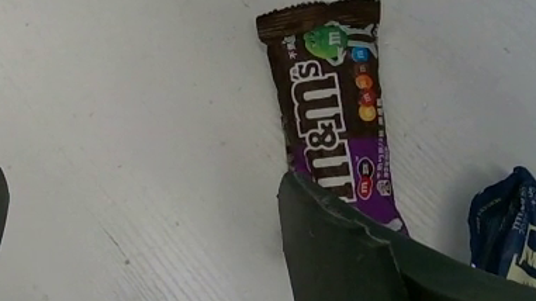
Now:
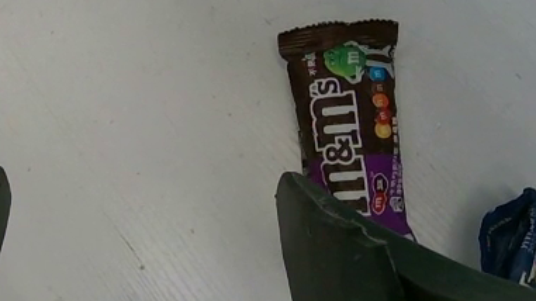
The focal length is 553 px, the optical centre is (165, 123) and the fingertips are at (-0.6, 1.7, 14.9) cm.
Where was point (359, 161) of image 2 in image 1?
[343, 145]
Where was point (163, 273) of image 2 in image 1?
[149, 267]
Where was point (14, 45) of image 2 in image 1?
out of view
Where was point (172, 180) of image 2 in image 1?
[154, 172]
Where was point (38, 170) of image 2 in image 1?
[19, 167]
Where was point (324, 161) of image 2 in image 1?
[307, 147]
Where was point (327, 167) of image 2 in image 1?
[311, 153]
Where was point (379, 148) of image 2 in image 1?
[363, 131]
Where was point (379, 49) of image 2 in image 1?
[361, 29]
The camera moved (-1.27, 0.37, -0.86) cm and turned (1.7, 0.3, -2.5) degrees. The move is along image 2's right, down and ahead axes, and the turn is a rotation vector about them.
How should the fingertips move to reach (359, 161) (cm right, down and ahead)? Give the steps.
Match in image 1: (343, 145)
Lens distortion: small
With the camera's turn undone = (343, 145) rotated by (-1.7, -0.3, 2.5) degrees = (339, 169)
Shift in x = 339 - 359 = -20 px
Pixels from centre = 339 - 165 = 174 px
Depth = (focal length * move right - pixels from centre * move ahead) / shift = (553 * (-1.27) - 174 * (-0.86)) / (-20) = (-702.31 - (-149.64)) / (-20) = -552.67 / (-20) = 27.6 cm
Right of the camera = (x - centre x) * depth / focal length = (359 - 165) * 27.6 / 553 = 9.7 cm
Down from the camera = (y - centre y) * depth / focal length = (161 - 123) * 27.6 / 553 = 1.9 cm
Offset = (right, down, depth) - fingertips = (9.7, 1.9, 27.6) - (-0.6, 1.7, 14.9) = (10.3, 0.2, 12.7) cm
Between the fingers? no
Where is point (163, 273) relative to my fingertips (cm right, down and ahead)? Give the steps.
Match in image 1: (149, 267)
Lens distortion: small
With the camera's turn undone = (149, 267) rotated by (-1.7, -0.3, 2.5) degrees = (139, 284)
Shift in x = 139 - 163 = -24 px
Pixels from centre = 139 - 165 = -26 px
Depth = (focal length * move right - pixels from centre * move ahead) / shift = (553 * (-1.27) - (-26) * (-0.86)) / (-24) = (-702.31 - 22.36) / (-24) = -724.67 / (-24) = 30.2 cm
Right of the camera = (x - centre x) * depth / focal length = (163 - 165) * 30.2 / 553 = -0.1 cm
Down from the camera = (y - centre y) * depth / focal length = (273 - 123) * 30.2 / 553 = 8.2 cm
Offset = (right, down, depth) - fingertips = (-0.1, 8.2, 30.2) - (-0.6, 1.7, 14.9) = (0.5, 6.5, 15.3) cm
Between the fingers? no
